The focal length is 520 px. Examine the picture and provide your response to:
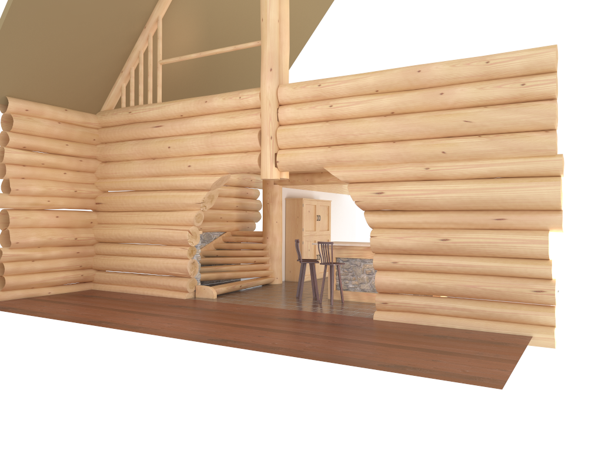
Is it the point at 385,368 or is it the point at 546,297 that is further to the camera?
the point at 546,297

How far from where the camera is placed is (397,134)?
9207mm

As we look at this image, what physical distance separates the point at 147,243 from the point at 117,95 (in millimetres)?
3846

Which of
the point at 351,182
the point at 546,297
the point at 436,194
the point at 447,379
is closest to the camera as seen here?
the point at 447,379

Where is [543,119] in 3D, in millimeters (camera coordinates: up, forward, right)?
(1632, 8018, 3729)

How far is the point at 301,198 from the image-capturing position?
14902mm

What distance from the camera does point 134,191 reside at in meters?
12.7

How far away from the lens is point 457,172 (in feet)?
28.5

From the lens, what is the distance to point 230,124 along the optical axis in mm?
11064

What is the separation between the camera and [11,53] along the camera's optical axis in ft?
34.8

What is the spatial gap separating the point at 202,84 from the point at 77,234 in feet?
18.2

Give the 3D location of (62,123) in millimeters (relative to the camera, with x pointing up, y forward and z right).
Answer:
(2418, 12289, -5619)

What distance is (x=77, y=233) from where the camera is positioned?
12620 millimetres

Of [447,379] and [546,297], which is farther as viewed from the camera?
[546,297]

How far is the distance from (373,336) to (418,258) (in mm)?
1785

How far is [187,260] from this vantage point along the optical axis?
11.6m

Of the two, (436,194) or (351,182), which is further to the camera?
(351,182)

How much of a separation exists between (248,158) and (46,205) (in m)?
5.03

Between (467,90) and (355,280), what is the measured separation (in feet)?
15.4

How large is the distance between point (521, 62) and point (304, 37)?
9.87 m

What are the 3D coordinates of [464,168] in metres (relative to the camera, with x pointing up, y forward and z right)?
(0.94, 8.62, 2.70)

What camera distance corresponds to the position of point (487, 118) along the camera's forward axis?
27.6 feet

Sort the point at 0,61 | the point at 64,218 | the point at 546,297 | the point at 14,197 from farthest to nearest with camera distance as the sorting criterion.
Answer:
the point at 64,218
the point at 14,197
the point at 0,61
the point at 546,297
